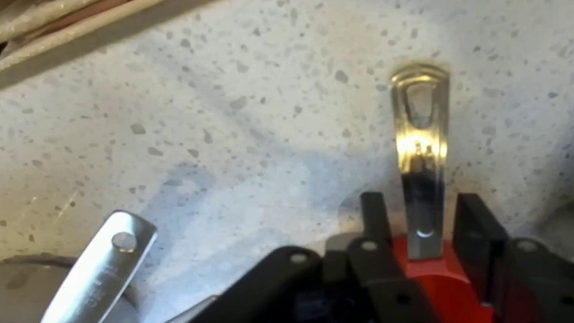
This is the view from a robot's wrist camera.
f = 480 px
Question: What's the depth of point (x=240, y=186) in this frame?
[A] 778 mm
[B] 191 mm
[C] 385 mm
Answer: B

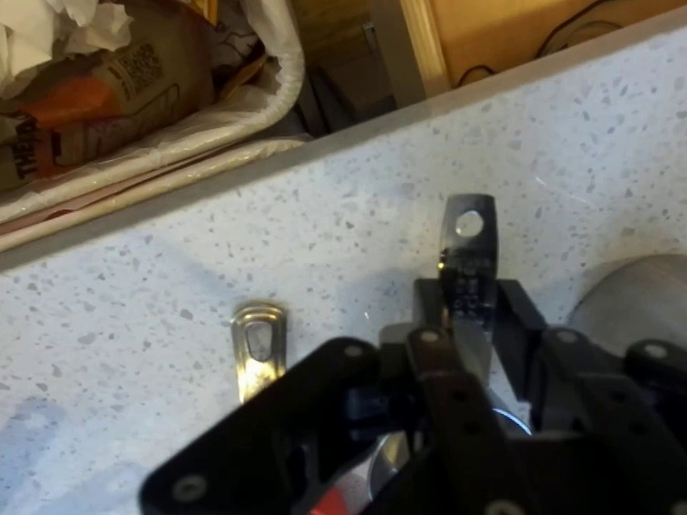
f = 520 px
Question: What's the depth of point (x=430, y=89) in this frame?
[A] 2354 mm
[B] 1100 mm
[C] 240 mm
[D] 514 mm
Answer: C

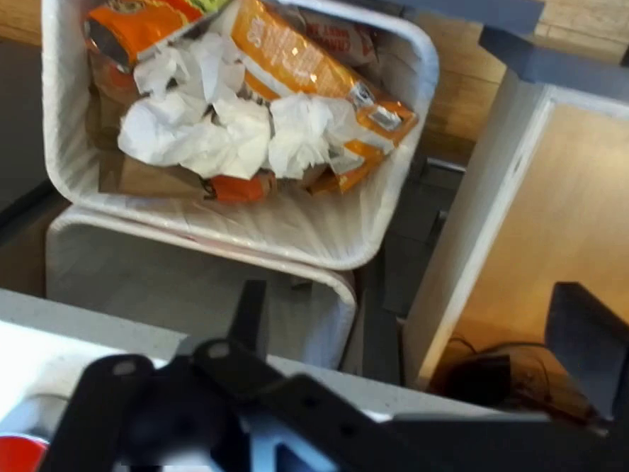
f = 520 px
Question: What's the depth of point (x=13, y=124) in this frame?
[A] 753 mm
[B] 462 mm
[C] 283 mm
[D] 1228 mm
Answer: A

